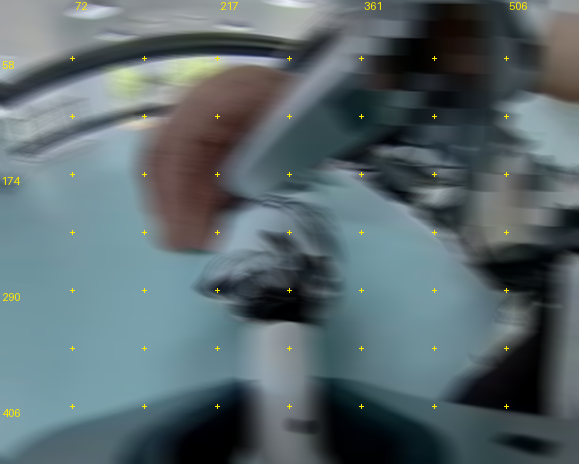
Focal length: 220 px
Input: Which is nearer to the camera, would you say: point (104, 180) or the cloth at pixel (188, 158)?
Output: the cloth at pixel (188, 158)
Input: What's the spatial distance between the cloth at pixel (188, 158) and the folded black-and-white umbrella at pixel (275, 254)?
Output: around 62 mm
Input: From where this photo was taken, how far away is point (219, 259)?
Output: around 101 mm
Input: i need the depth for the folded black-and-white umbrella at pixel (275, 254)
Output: around 97 mm
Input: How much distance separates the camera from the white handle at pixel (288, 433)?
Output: around 64 mm
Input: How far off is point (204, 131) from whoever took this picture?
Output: around 93 mm
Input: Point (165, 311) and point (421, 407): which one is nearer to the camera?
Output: point (421, 407)
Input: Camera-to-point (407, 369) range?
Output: around 107 mm
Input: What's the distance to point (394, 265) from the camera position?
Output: around 185 mm
